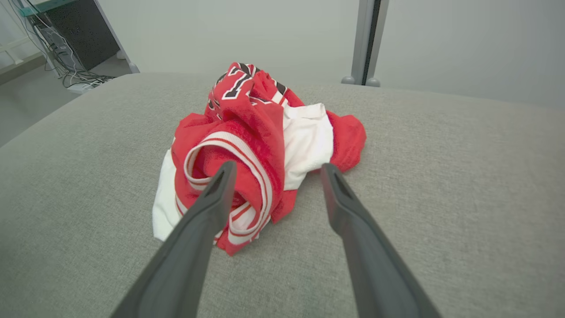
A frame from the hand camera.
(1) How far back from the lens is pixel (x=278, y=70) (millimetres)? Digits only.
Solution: 712
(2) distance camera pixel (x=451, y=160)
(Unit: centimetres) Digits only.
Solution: 22.1
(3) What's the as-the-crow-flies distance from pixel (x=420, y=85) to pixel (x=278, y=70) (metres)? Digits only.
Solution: 0.422
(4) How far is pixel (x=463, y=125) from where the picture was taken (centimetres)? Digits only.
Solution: 26.3
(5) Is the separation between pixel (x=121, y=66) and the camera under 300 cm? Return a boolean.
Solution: true
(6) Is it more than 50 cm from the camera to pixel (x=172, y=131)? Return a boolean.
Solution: false
